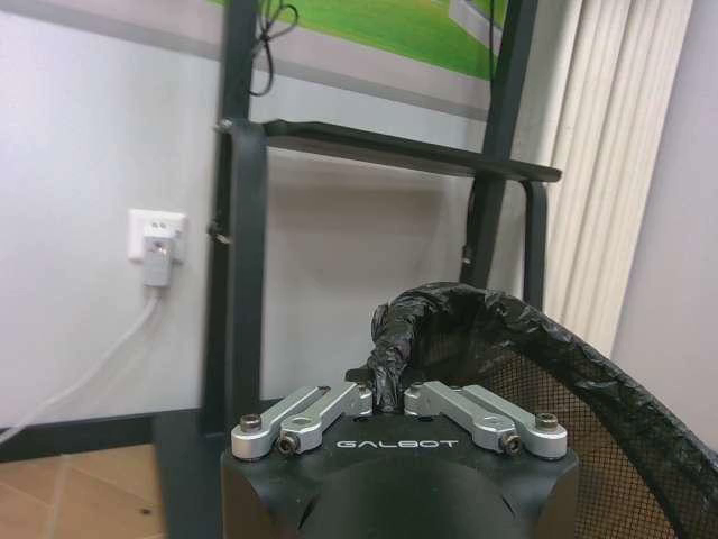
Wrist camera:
(1) Between the thin black liner located at 394,337 and the spot at pixel 500,248, how far is it in cm? Tell me briefly.
Solution: Approximately 81.0 cm.
(2) Please determine whether the spot at pixel 117,409 is closer to the camera than the spot at pixel 523,368.
Solution: no
(3) Which is nearer in depth, the thin black liner located at 394,337 or the spot at pixel 252,234? Tell me briefly.
Solution: Looks like the thin black liner located at 394,337.
